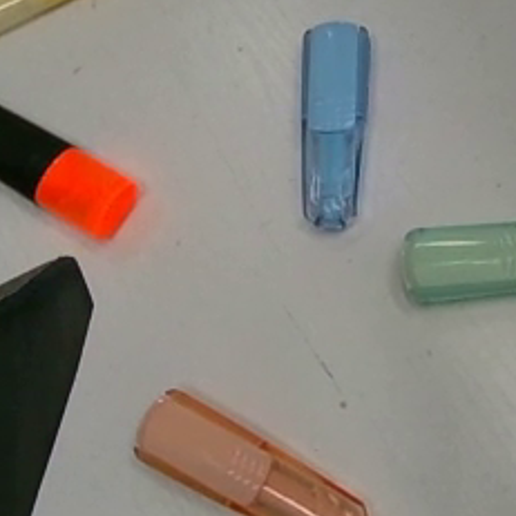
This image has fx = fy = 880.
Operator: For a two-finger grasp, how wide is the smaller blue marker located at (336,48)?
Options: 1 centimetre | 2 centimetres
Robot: 2 centimetres
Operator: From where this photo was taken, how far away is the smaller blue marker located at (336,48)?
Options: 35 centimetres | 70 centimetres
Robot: 35 centimetres
